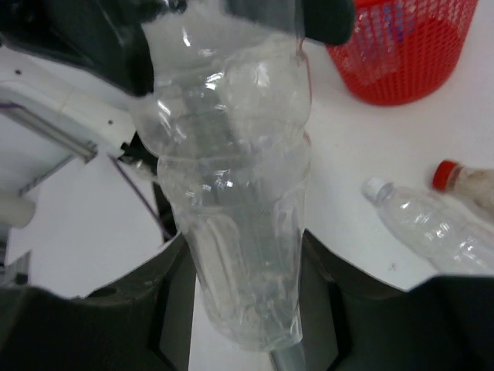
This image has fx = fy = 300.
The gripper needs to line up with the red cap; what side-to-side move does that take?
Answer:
24.7cm right
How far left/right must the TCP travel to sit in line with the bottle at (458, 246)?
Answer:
23.8cm right
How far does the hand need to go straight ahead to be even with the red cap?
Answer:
18.5cm
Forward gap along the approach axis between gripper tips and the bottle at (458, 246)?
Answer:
9.3cm
